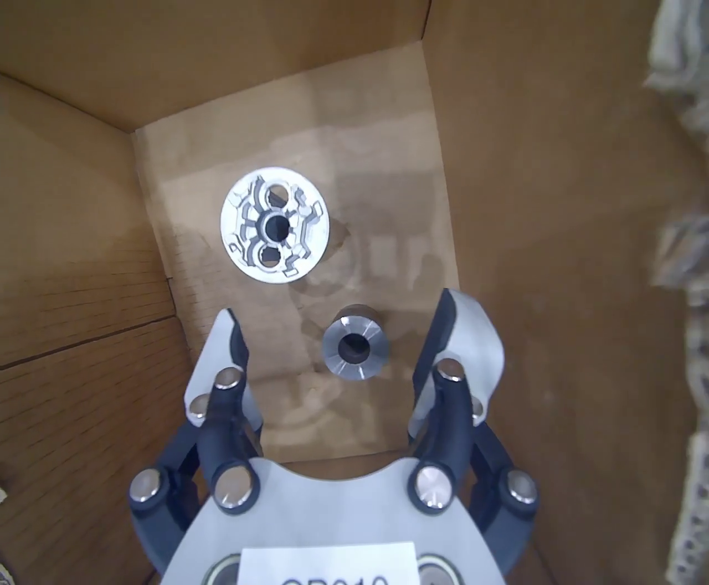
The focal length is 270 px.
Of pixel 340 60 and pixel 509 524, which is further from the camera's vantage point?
pixel 340 60

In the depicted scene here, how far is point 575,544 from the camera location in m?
0.093

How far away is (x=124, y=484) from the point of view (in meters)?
0.149

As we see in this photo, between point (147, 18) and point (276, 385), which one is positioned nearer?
point (147, 18)

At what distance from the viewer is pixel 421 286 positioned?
0.191m

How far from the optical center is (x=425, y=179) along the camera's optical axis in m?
0.178

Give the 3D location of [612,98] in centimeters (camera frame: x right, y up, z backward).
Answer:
(5.9, 4.4, -5.3)

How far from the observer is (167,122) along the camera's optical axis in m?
0.182

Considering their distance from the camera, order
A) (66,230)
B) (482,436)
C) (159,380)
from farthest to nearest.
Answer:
(159,380), (66,230), (482,436)

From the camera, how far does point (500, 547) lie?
0.196 ft

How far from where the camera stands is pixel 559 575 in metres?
0.106

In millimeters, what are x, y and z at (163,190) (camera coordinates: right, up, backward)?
(-138, 77, -193)

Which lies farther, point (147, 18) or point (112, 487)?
point (112, 487)

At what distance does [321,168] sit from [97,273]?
15.4 cm

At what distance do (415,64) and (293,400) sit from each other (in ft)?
0.835

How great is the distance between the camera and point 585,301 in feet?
0.249

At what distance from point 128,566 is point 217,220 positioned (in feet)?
0.720

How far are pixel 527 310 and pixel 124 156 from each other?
266 millimetres

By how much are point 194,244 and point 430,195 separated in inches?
6.87

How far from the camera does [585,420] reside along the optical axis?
83mm

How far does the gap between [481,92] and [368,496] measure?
0.489 feet

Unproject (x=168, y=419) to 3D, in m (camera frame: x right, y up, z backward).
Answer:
(-0.129, -0.089, -0.189)

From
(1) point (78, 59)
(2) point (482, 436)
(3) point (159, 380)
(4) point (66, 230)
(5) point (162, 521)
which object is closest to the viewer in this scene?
(5) point (162, 521)
